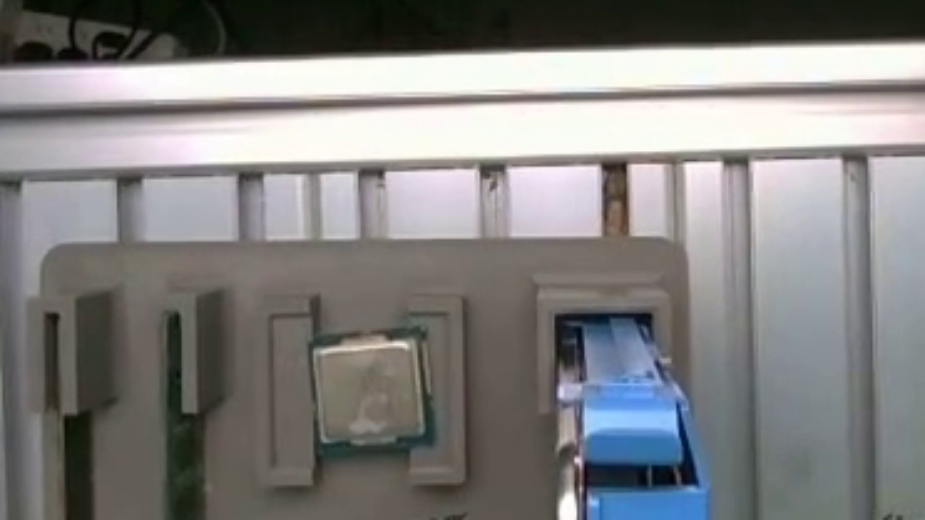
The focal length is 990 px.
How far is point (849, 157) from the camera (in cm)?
32.6
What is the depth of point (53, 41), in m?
1.11
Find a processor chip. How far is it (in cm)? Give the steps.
Pixel: (369, 376)
Edges: (315, 393), (429, 386)
Apparent span = sqrt((429 - 315)^2 + (393 - 386)^2) = 114 px
Actual span ≈ 3.5 cm
Depth = focal length * actual span / apparent span = 990 * 3.5 / 114 = 30.4 cm
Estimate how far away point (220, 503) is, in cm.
31.4
